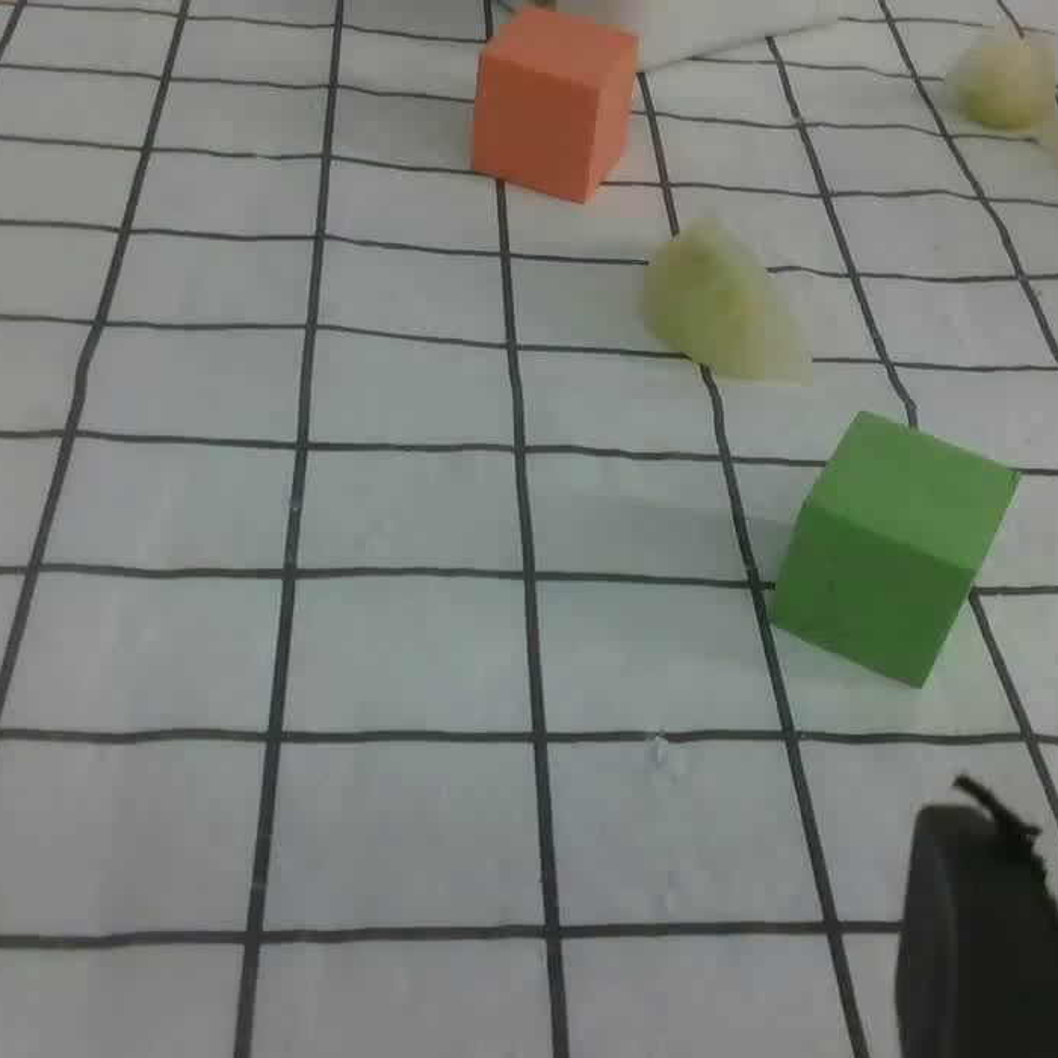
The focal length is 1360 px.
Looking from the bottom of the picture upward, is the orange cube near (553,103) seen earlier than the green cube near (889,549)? no
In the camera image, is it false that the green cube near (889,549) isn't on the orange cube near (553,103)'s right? yes
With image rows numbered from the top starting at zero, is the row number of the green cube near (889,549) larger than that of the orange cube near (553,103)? yes
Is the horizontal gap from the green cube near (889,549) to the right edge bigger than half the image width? no
